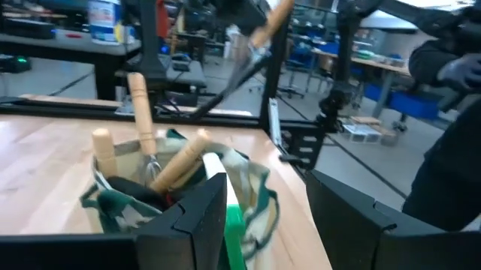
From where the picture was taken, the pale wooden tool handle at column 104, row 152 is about 0.231 m away.
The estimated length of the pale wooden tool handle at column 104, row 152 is 0.048 m.
